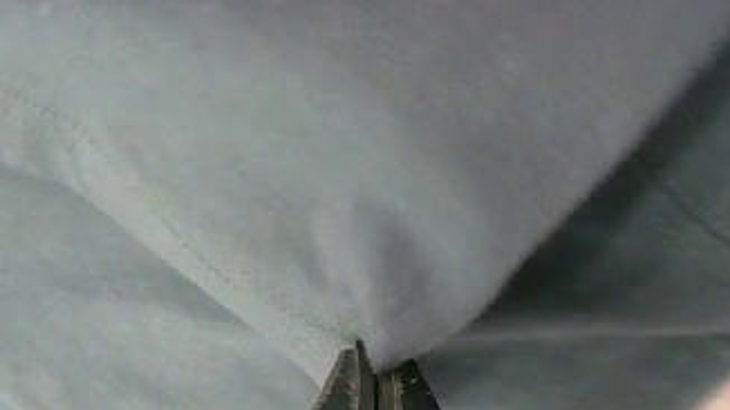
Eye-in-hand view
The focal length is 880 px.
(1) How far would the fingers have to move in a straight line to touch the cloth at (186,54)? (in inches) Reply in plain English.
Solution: It measures 3 inches.
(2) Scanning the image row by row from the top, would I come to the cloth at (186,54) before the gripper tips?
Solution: Yes.
